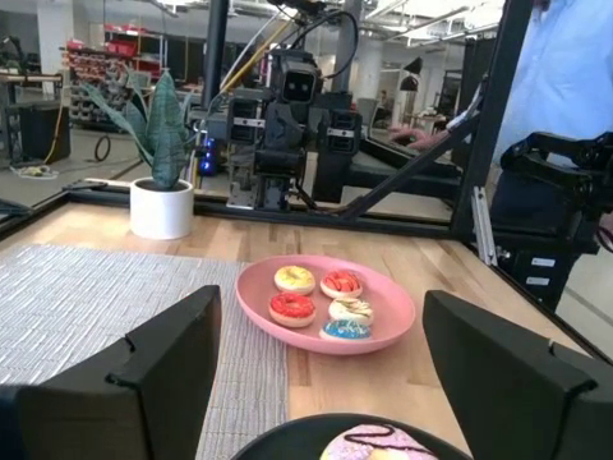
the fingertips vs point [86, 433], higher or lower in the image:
higher
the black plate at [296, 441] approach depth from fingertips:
94mm
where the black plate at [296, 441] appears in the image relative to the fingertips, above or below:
below
